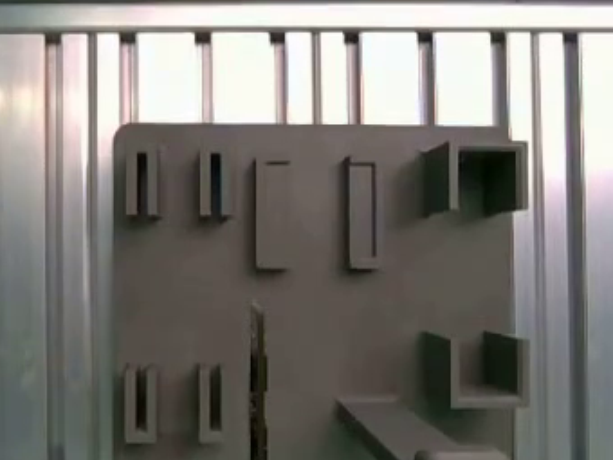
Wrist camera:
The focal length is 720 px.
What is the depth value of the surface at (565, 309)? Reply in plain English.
400 millimetres, roughly.
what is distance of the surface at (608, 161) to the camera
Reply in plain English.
The surface at (608, 161) sits about 408 millimetres away.
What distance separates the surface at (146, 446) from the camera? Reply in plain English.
It's 356 millimetres away.
